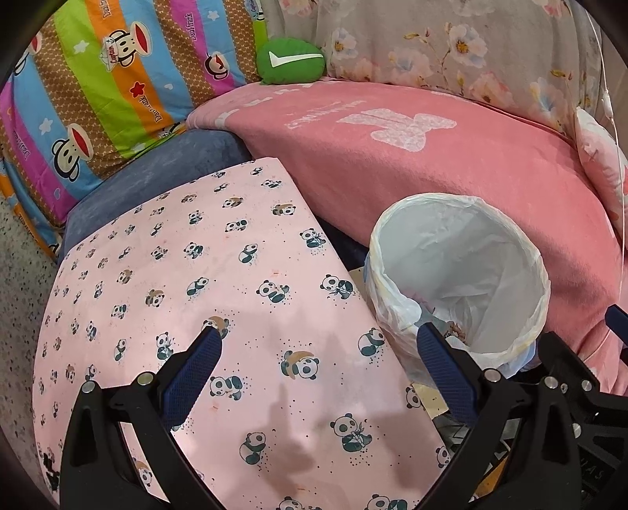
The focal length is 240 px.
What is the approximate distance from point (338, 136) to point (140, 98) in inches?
33.65

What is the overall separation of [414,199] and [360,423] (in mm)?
282

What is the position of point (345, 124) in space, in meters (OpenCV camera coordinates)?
(0.056, -0.284, 0.459)

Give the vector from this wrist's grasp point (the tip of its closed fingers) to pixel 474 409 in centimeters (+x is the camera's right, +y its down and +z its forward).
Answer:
(5.0, 1.4, -7.6)

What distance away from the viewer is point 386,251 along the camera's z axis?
1.112 ft

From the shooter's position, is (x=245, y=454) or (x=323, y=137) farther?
(x=323, y=137)

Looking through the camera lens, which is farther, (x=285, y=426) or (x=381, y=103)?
(x=381, y=103)

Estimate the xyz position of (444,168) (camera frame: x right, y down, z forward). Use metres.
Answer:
(0.200, -0.141, 0.330)

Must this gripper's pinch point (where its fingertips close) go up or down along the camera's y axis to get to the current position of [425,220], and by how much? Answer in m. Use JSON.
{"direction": "up", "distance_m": 0.090}

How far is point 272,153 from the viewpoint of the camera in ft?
1.939

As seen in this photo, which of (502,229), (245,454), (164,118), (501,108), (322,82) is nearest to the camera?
(245,454)

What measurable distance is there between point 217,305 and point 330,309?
12.7cm

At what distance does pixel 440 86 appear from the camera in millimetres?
697

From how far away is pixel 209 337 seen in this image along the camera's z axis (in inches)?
3.76

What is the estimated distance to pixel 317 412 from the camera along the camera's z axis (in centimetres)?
17.3

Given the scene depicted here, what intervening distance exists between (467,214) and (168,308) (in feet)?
1.429

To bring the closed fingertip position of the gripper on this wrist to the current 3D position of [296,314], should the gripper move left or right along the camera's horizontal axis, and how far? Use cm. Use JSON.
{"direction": "left", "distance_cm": 2.3}

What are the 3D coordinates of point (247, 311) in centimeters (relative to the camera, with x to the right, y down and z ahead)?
(-7.6, 5.8, 24.5)

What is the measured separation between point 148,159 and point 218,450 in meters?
0.981

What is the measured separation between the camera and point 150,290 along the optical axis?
0.275 meters

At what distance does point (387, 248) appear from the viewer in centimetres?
33.2

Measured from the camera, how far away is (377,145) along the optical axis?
391 mm

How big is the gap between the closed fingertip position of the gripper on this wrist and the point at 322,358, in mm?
95

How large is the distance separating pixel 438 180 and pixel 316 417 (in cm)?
35.1

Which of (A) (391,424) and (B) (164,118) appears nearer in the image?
(A) (391,424)

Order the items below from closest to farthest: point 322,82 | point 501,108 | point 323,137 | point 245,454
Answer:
point 245,454 < point 323,137 < point 501,108 < point 322,82

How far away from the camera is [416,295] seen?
0.421 m
